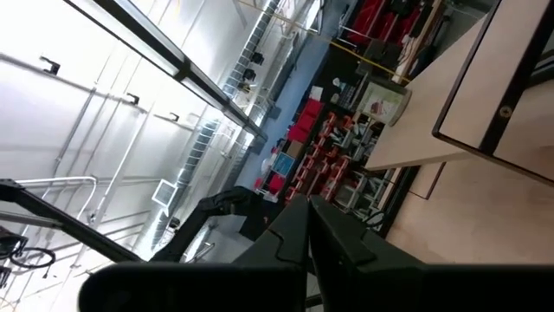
### what depth is the surface at 534,47 at
[centimeters] Roughly is fine. Number only.
21

### From where this photo was taken, how far away is the surface at 220,171? [centimeters] Roughly is fine. Number only.
417

### What distance is the surface at 406,138 from the camera at? [centimeters] Roughly is fine. Number only.
41

### Estimate how far from the lens the surface at 426,188 is. [centimeters] Roughly is fine. Number only.
63

### From this vantage point, how far off is the surface at 332,143? [centimeters] Roughly is fine. Number only.
263

### I'm checking: the surface at 294,82 further than 950 centimeters from the camera? Yes or no?
no

